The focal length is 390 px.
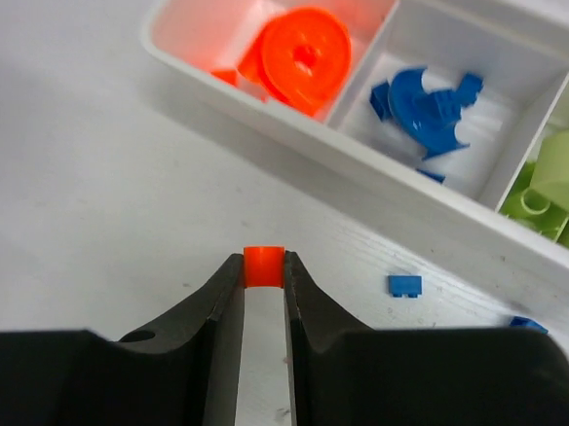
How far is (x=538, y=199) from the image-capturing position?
18.1cm

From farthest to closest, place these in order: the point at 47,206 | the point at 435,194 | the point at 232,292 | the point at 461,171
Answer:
the point at 47,206
the point at 461,171
the point at 435,194
the point at 232,292

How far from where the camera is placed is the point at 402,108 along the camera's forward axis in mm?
183

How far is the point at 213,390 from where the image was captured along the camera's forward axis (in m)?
0.07

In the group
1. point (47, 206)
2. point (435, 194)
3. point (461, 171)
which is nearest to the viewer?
point (435, 194)

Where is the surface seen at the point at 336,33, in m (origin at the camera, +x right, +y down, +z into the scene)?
(0.027, -0.095, 0.202)

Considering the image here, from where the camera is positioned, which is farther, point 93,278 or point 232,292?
point 93,278

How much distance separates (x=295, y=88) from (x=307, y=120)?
0.05 meters

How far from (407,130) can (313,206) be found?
6.7 cm

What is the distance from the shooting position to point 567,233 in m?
0.18

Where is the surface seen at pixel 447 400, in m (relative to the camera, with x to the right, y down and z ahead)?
(0.013, 0.015, 0.030)

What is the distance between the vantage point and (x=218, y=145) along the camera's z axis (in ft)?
0.76

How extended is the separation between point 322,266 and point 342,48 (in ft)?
0.39

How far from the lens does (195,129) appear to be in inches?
9.28

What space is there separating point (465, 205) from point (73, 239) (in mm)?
217

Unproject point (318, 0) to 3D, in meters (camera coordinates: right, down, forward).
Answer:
(0.019, -0.124, 0.222)

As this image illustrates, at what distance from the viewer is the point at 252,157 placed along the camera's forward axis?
0.23 metres

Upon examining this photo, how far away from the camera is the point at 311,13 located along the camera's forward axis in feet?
0.66

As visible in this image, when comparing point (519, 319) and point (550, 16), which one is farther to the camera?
point (519, 319)

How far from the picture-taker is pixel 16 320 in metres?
0.23

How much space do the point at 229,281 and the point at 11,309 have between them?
0.20 metres

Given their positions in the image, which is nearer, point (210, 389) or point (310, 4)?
point (210, 389)
